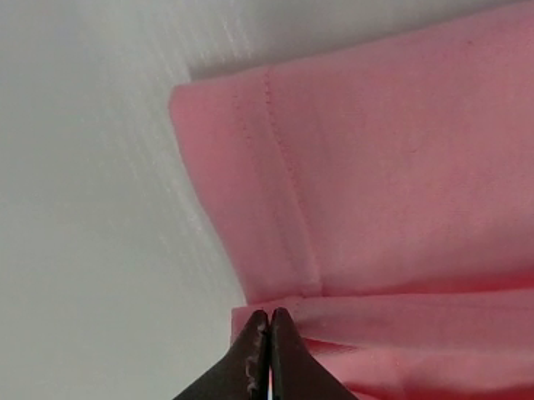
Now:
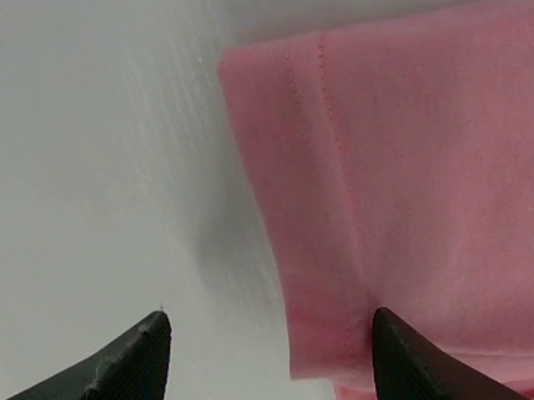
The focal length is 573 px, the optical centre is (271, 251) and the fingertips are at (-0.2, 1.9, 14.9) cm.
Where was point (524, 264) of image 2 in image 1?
[485, 278]
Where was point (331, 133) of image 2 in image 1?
[283, 165]
